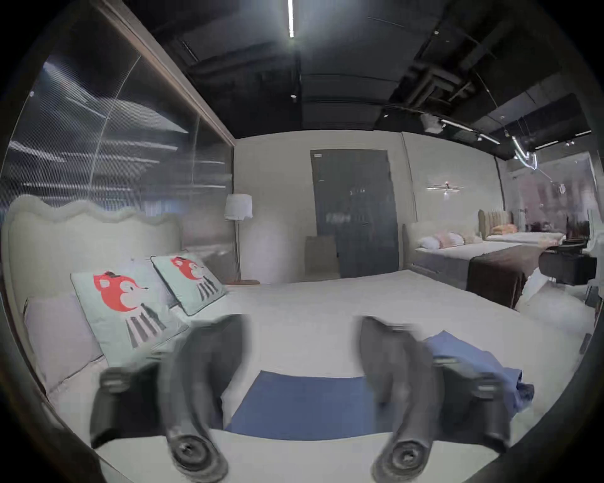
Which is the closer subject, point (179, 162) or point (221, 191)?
point (179, 162)

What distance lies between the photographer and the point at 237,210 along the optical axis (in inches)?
84.09

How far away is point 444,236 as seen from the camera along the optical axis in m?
2.36

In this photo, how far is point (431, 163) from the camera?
2.80 m

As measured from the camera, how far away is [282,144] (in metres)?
2.85

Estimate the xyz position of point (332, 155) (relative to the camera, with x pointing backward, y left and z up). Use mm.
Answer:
(-2858, -514, 1497)

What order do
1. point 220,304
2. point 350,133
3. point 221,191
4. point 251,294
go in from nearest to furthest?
point 220,304 < point 251,294 < point 221,191 < point 350,133

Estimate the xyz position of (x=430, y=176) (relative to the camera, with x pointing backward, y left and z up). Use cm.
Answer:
(-281.2, -254.1, 128.4)

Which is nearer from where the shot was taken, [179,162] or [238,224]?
[179,162]

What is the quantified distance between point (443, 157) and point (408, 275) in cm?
345.5

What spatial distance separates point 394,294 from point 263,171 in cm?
274.9

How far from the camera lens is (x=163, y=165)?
118.3cm

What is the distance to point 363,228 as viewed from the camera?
2905 millimetres

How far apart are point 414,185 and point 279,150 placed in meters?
2.57

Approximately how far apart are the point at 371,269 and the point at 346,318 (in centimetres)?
245.7

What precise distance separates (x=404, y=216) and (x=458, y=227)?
1.22 metres

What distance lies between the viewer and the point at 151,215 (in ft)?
3.52

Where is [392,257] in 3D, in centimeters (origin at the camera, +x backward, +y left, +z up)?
(-292.8, -160.4, -29.0)

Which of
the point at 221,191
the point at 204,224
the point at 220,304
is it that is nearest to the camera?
the point at 220,304

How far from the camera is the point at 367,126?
8.863ft

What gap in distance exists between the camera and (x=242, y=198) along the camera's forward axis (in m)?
2.13

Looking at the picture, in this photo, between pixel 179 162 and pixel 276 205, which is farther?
pixel 276 205

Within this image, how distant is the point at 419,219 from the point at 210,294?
3.39 meters
